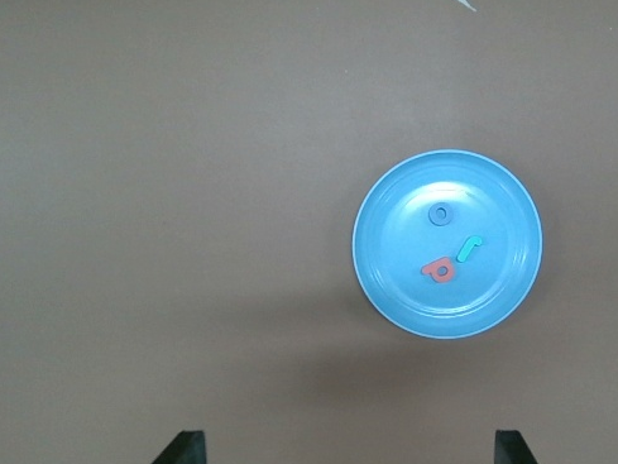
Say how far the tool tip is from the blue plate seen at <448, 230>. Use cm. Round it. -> 38 centimeters.
